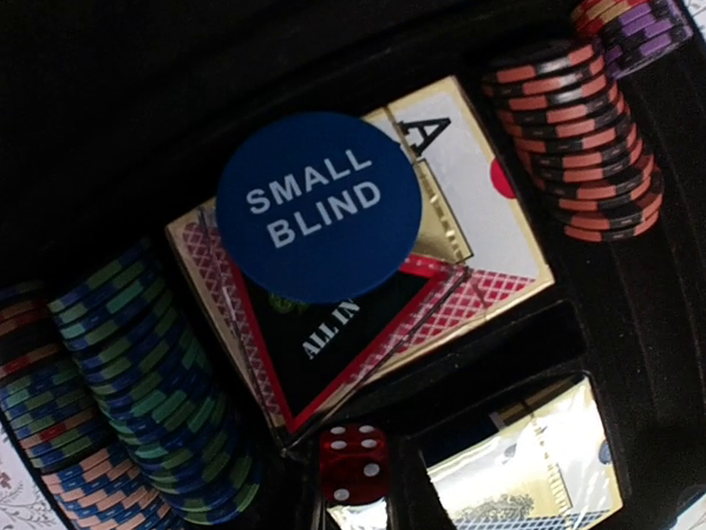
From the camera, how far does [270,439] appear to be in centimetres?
11.0

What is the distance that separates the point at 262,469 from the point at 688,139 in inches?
7.36

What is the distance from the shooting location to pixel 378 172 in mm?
95

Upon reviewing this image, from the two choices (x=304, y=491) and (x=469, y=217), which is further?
(x=469, y=217)

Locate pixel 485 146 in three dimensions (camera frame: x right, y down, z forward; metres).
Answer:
(0.036, -0.032, 0.102)

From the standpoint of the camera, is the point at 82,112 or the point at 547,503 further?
the point at 547,503

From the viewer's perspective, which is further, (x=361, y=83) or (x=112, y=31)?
(x=361, y=83)

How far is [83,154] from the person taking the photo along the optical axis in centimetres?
8.8

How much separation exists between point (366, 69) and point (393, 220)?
38 mm

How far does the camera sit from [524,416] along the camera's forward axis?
108 mm

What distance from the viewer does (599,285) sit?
12.3cm

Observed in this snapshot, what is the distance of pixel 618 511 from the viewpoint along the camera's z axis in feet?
0.359

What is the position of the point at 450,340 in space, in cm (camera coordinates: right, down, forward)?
(2.7, 2.1, 10.7)

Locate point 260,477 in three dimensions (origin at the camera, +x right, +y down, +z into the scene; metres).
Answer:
(-0.027, 0.062, 0.105)

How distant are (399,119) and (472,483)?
109 mm

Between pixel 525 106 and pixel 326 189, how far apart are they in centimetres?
5.6

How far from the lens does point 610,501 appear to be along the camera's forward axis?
10.9 cm

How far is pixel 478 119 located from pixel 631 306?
89 mm

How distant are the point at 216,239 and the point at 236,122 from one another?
30mm

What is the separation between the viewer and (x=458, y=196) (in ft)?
0.336

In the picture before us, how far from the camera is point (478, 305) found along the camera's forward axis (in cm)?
10.4
